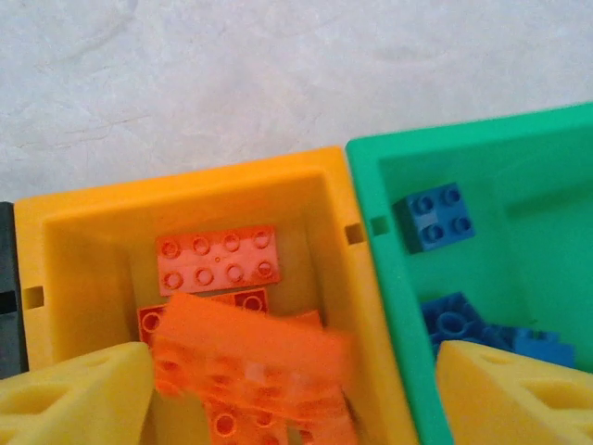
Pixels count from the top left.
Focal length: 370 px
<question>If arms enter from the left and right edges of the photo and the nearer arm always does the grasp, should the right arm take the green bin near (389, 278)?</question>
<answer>Yes.</answer>
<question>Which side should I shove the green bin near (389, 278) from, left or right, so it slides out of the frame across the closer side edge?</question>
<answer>Left.</answer>
